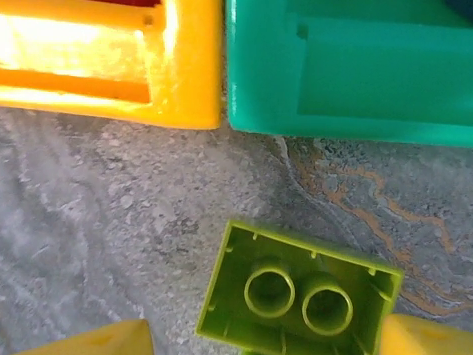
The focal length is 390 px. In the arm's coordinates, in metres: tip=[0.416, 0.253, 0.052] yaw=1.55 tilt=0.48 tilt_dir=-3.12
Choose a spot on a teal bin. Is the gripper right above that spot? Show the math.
Teal bin: pixel (339, 53)
Going straight down, the gripper lands at: (267, 322)
Gap right in the picture ~ 0.016 m
Gap up in the picture ~ 0.061 m
Picture right, in the arm's axes = (cos(yaw), sin(yaw)) = (cos(1.55), sin(1.55)) = (0.021, 1.000)
Picture up, in the arm's axes = (-sin(yaw), cos(yaw)) = (-1.000, 0.021)
Move = gap right * picture right + gap up * picture up = 0.016 * (0.021, 1.000) + 0.061 * (-1.000, 0.021) = (-0.061, 0.017) m
New position = tip + move = (0.416, 0.253) + (-0.061, 0.017) = (0.355, 0.270) m
Length of the move = sqrt((-0.061)**2 + 0.017**2) = 0.063 m
Lined up (within 0.02 m)? 0.063 >= 0.02, so no
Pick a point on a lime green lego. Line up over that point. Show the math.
Lime green lego: pixel (279, 298)
Going straight down, the gripper lands at: (267, 322)
Gap right in the picture ~ 0.003 m
Gap up in the picture ~ 0.005 m
Picture right, in the arm's axes = (cos(yaw), sin(yaw)) = (cos(1.55), sin(1.55)) = (0.021, 1.000)
Picture up, in the arm's axes = (-sin(yaw), cos(yaw)) = (-1.000, 0.021)
Move = gap right * picture right + gap up * picture up = 0.003 * (0.021, 1.000) + 0.005 * (-1.000, 0.021) = (-0.005, 0.003) m
New position = tip + move = (0.416, 0.253) + (-0.005, 0.003) = (0.411, 0.256) m
Length of the move = sqrt((-0.005)**2 + 0.003**2) = 0.006 m
Lined up before moving (within 0.02 m)? 0.006 < 0.02, so yes
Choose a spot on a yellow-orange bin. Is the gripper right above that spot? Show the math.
Yellow-orange bin: pixel (24, 48)
Going straight down, the gripper lands at: (267, 322)
Gap right in the picture ~ -0.050 m
Gap up in the picture ~ 0.065 m
Picture right, in the arm's axes = (cos(yaw), sin(yaw)) = (cos(1.55), sin(1.55)) = (0.021, 1.000)
Picture up, in the arm's axes = (-sin(yaw), cos(yaw)) = (-1.000, 0.021)
Move = gap right * picture right + gap up * picture up = -0.050 * (0.021, 1.000) + 0.065 * (-1.000, 0.021) = (-0.066, -0.049) m
New position = tip + move = (0.416, 0.253) + (-0.066, -0.049) = (0.350, 0.204) m
Length of the move = sqrt((-0.066)**2 + (-0.049)**2) = 0.082 m
Lined up (within 0.02 m)? 0.082 >= 0.02, so no
